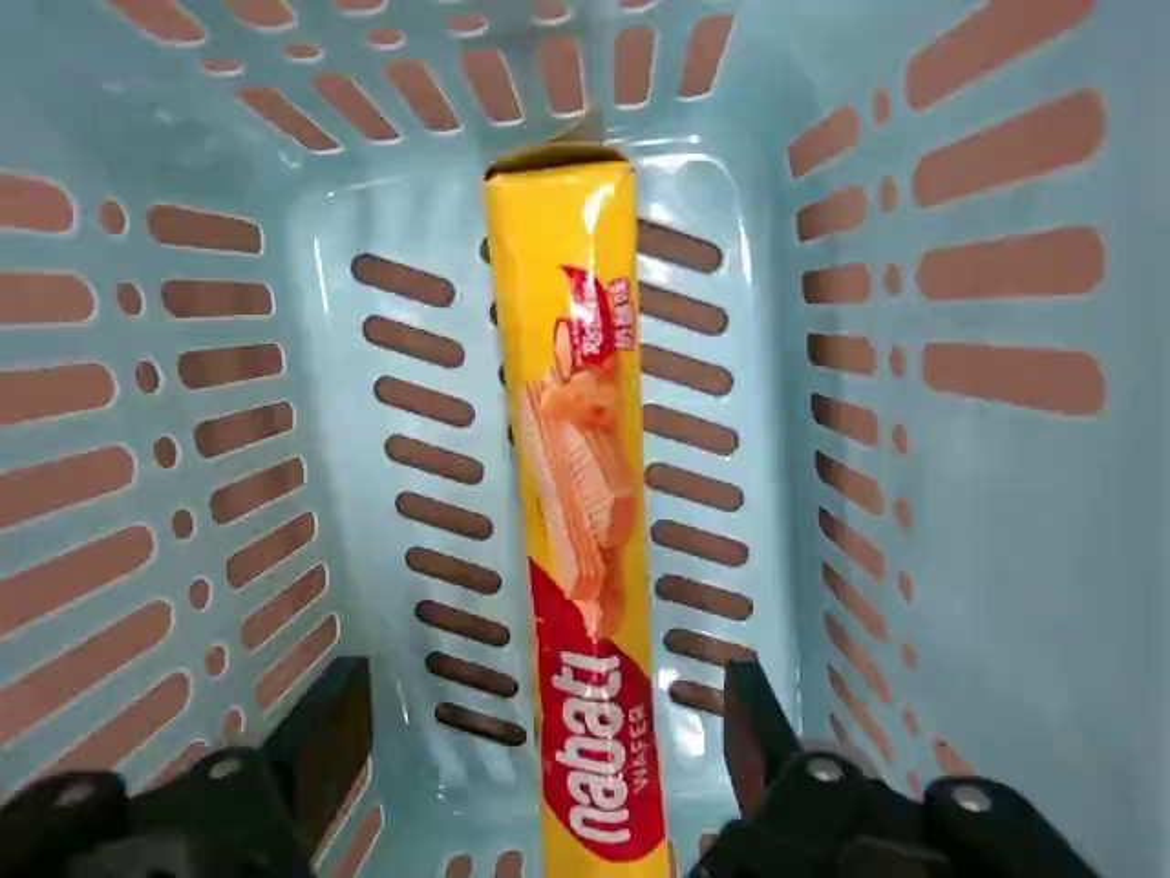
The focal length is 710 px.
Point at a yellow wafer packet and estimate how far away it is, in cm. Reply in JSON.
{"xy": [576, 551], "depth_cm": 16.2}
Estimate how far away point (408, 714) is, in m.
0.28
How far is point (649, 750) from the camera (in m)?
0.18
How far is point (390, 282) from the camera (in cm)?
25.0
